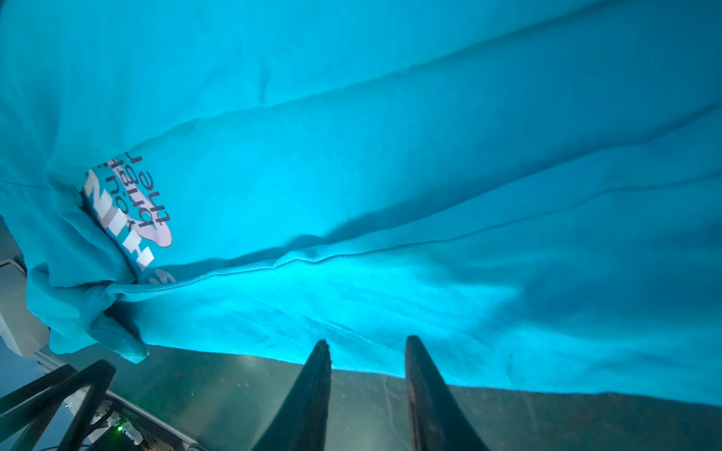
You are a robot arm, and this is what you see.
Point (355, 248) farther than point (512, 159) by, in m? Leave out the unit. 0.034
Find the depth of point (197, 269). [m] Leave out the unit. 0.177
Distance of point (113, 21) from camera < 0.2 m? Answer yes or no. Yes
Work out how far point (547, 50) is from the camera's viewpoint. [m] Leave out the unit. 0.074
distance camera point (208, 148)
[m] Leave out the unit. 0.132
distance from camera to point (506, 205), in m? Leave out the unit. 0.093
